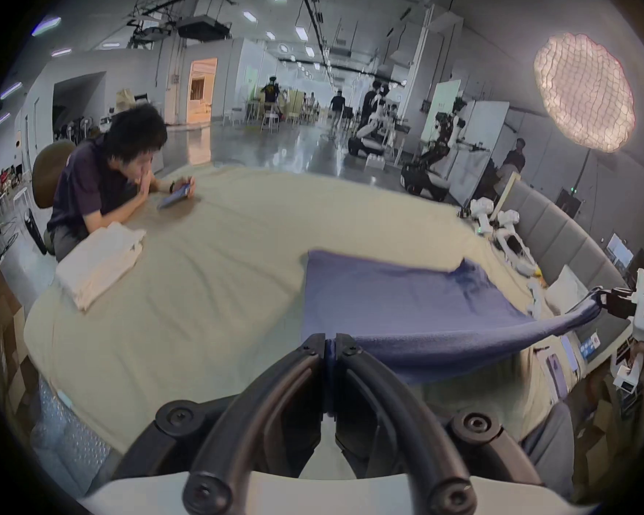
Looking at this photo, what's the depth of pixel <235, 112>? It's roughly 4688 mm from the lens.
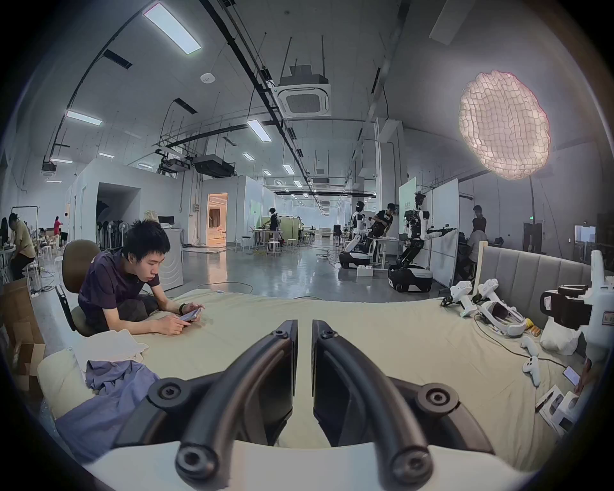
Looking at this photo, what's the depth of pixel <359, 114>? It's roughly 4771 mm from the lens.
